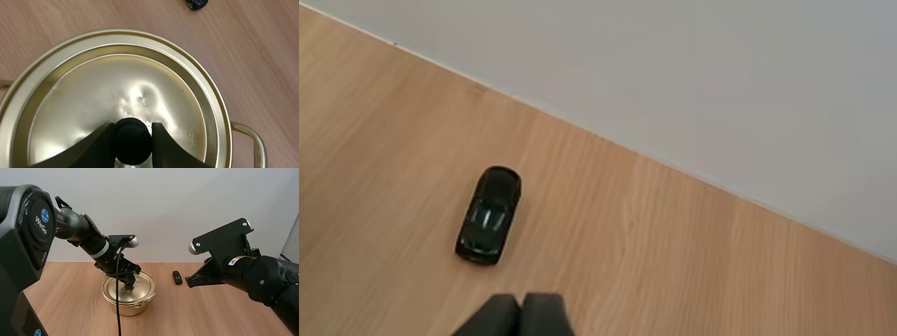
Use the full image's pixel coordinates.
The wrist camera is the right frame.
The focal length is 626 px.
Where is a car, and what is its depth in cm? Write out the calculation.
Pixel: (491, 214)
Opposite edges: (468, 208), (511, 222)
Apparent span = √((511 - 468)² + (222 - 208)²) = 45 px
Actual span ≈ 2.7 cm
Distance = focal length × actual span / apparent span = 626 × 2.7 / 45 = 37.6 cm
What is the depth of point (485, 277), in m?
0.365
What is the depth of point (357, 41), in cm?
46.6
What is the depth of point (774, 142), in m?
0.448
